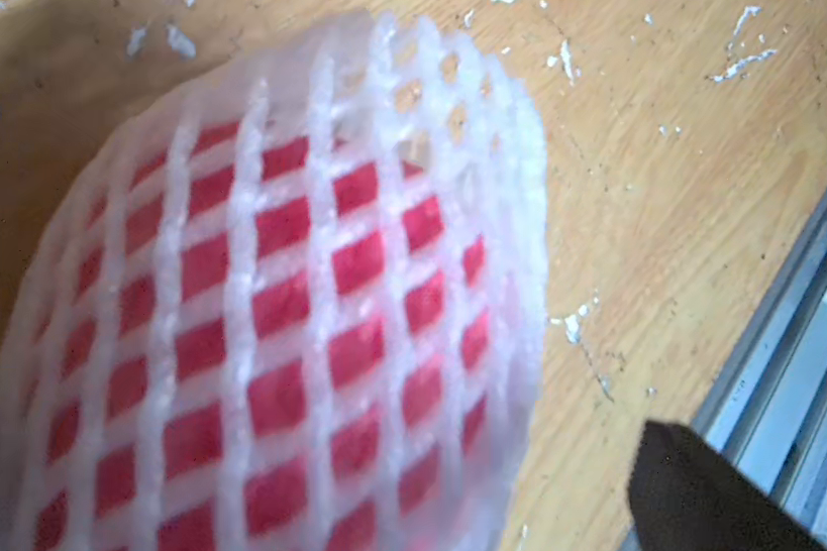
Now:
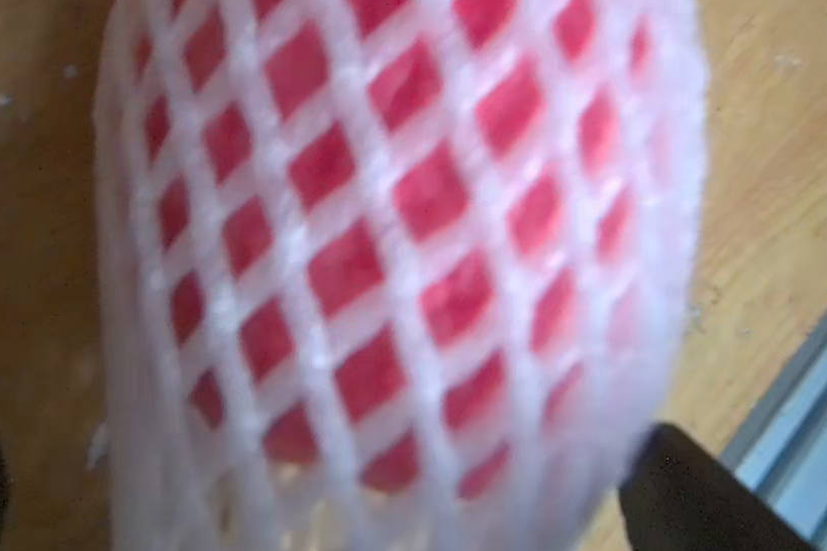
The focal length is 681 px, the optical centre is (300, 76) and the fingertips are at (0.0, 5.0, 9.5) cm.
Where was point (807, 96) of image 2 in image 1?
[692, 159]
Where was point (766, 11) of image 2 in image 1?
[645, 89]
